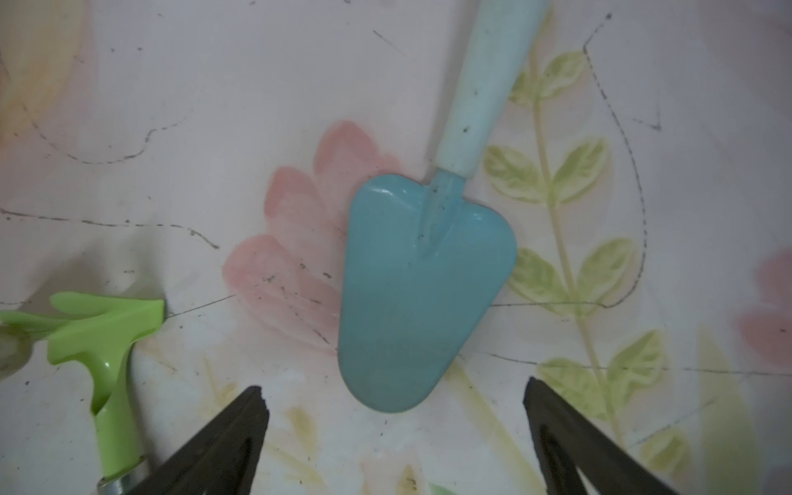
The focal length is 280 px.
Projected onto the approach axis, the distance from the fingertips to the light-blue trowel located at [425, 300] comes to 0.036 m.
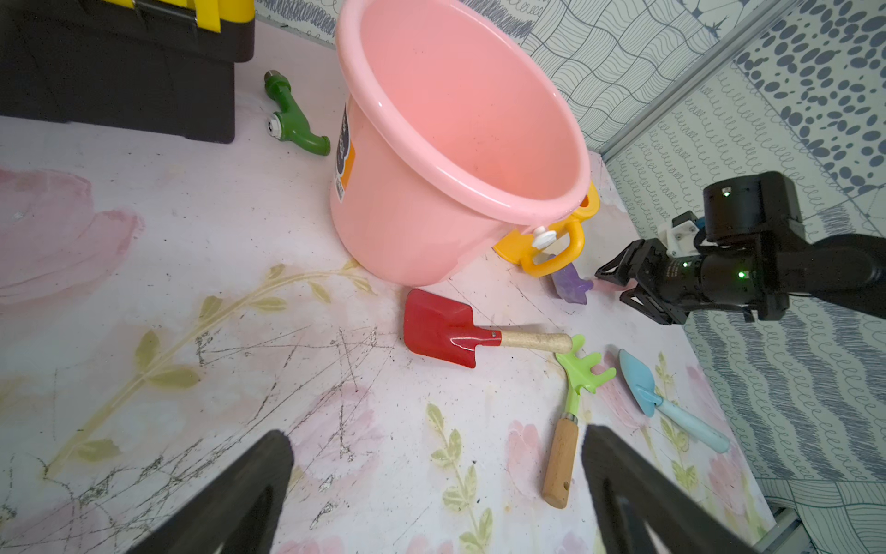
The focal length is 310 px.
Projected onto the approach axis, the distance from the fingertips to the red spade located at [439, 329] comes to 0.208 m.
